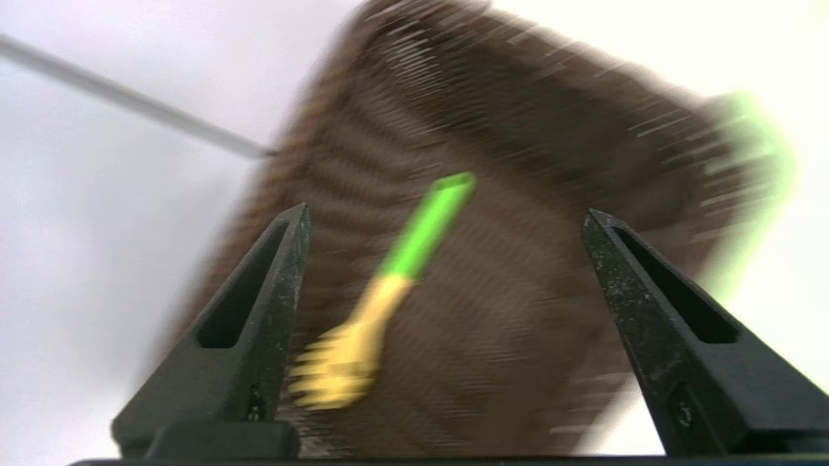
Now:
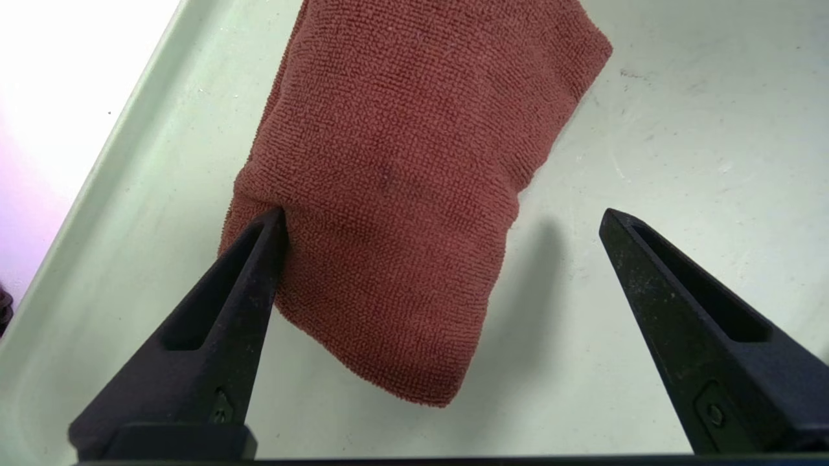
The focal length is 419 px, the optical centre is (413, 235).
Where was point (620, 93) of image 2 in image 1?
out of view
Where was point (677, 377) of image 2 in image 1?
on the gripper
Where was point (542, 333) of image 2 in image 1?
out of view
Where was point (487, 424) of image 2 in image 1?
out of view
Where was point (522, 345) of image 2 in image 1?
out of view
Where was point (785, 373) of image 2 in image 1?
on the gripper
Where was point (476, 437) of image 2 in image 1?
out of view
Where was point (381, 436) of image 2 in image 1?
out of view
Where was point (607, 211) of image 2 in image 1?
on the gripper
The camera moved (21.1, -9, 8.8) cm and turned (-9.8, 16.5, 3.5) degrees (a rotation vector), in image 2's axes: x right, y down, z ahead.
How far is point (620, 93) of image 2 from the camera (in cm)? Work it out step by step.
Same point in image 1: out of view, so can't triangulate
Estimated depth: about 14.6 cm
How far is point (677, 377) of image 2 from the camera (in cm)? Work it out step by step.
Same point in image 1: it moves with the camera, so can't triangulate
Estimated depth: about 8.8 cm
